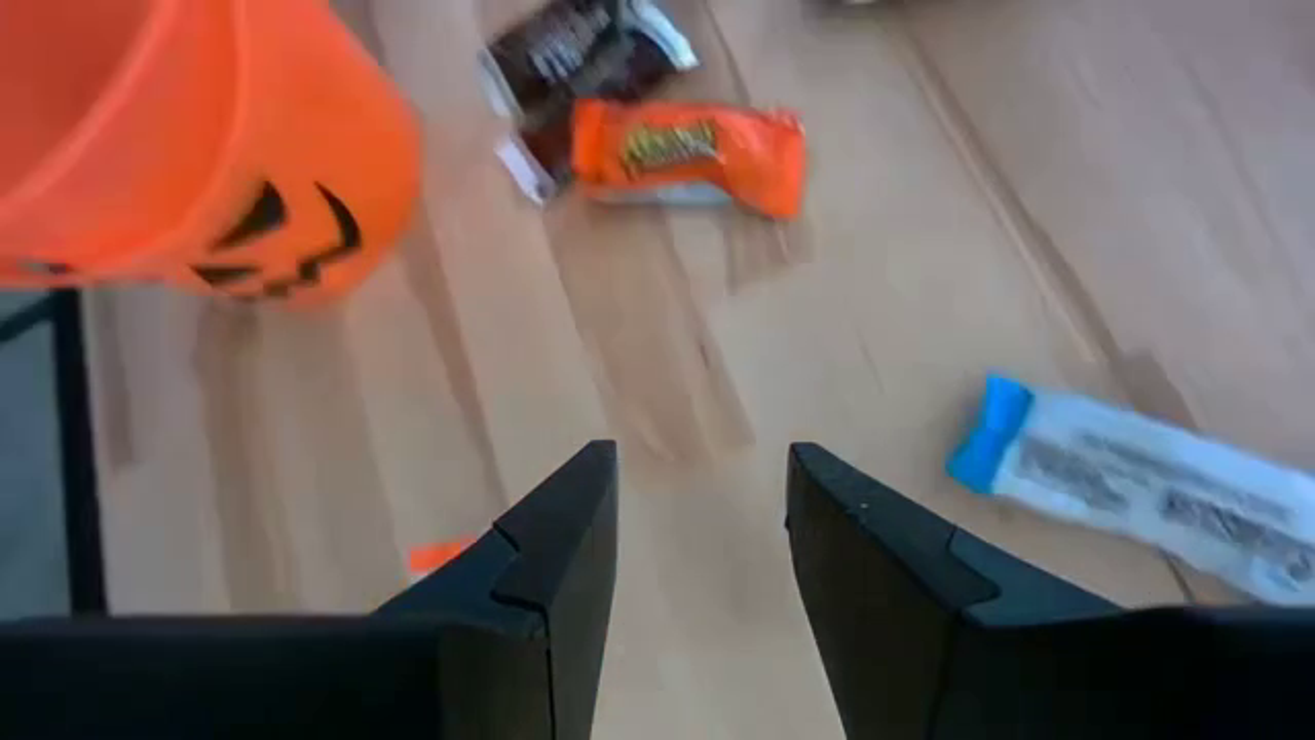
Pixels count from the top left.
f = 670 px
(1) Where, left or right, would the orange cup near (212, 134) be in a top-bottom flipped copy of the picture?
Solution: Left
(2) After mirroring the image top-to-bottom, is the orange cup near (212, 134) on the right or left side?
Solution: Left
